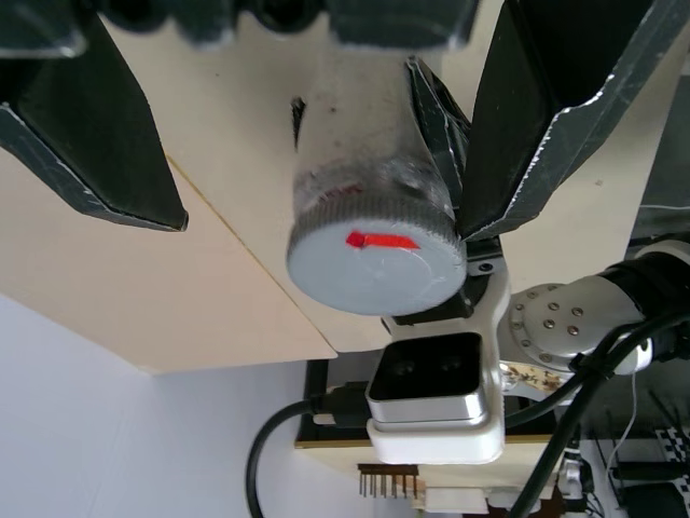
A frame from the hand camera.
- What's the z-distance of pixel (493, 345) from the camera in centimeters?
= 16.8
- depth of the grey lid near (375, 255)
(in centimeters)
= 10.5
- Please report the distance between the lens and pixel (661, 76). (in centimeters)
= 27.0
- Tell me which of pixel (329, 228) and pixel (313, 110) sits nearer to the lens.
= pixel (329, 228)
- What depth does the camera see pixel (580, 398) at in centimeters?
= 16.2
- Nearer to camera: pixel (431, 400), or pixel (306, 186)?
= pixel (306, 186)
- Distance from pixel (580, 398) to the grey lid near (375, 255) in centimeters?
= 11.3
